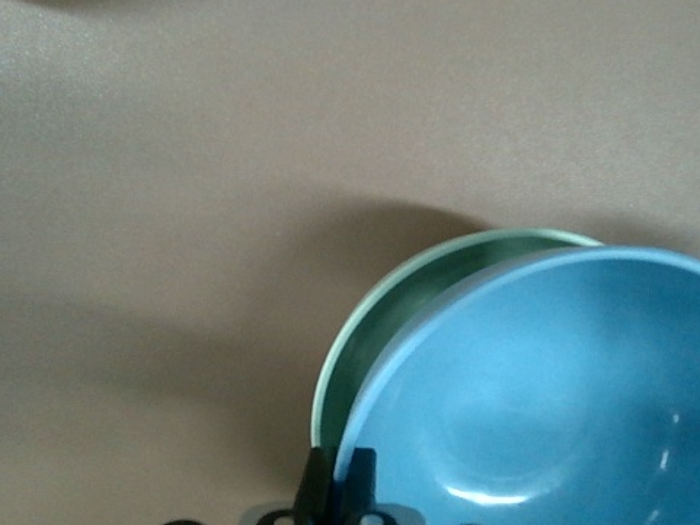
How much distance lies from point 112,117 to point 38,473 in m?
0.148

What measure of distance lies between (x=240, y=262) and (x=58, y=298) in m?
0.071

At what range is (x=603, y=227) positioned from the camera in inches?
9.03

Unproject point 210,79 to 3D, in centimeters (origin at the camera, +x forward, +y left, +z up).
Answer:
(20.9, 5.0, 6.6)

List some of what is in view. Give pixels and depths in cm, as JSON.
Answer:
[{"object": "green bowl", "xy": [409, 297], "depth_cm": 20.0}, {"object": "blue bowl", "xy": [590, 428], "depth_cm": 18.2}]

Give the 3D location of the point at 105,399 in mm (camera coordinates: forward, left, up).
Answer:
(229, 98, -55)

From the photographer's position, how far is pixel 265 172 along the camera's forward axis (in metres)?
0.216

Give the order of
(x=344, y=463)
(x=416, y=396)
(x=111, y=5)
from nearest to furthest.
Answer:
1. (x=344, y=463)
2. (x=416, y=396)
3. (x=111, y=5)

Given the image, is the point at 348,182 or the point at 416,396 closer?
the point at 416,396

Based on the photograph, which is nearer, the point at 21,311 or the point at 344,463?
the point at 344,463

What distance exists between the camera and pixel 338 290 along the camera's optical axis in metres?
0.226

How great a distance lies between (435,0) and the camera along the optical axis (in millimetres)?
209

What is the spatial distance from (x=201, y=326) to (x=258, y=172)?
65 millimetres

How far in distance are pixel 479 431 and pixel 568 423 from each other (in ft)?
0.099

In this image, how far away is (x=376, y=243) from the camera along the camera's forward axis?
224 millimetres

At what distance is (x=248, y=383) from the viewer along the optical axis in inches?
9.10

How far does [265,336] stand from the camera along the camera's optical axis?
8.98 inches

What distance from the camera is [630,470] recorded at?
0.178m
